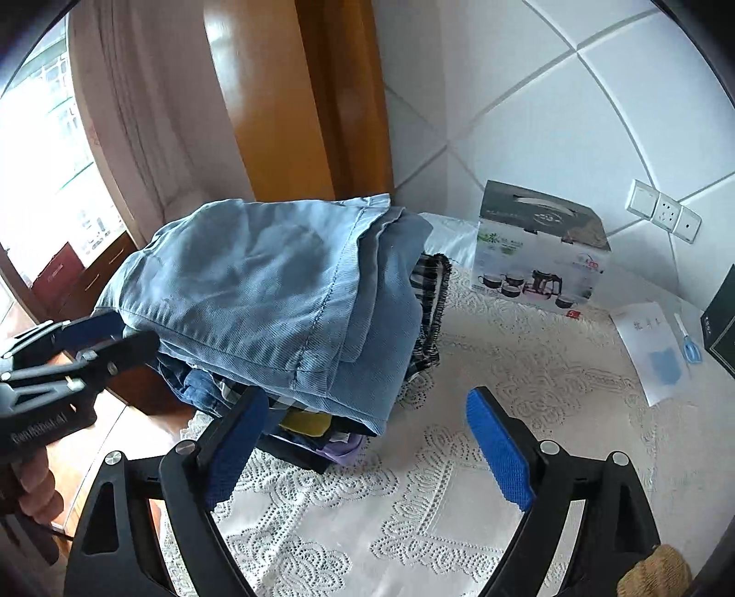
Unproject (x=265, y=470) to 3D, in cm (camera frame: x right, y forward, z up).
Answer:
(-11.7, 27.8, -18.7)

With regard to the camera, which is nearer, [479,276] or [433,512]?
[433,512]

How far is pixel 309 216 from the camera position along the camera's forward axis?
23.1 centimetres

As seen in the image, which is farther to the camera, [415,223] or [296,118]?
[296,118]

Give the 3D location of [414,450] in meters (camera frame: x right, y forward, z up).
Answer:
(0.055, 0.285, -0.156)

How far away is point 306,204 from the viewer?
0.791 ft

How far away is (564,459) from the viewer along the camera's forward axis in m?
0.058

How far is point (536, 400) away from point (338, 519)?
0.896ft

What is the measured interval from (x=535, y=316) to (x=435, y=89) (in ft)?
1.733

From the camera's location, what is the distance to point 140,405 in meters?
1.278

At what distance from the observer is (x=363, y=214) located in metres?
0.222

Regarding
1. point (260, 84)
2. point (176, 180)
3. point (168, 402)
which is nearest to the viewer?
point (260, 84)

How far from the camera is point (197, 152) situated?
0.960m

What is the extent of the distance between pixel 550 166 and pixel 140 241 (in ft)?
4.509

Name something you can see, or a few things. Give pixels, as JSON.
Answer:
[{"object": "lace-covered table", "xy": [529, 380]}]

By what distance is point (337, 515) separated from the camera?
243mm

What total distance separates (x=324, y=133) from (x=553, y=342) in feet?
2.062

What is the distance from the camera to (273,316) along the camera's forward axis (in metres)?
0.170
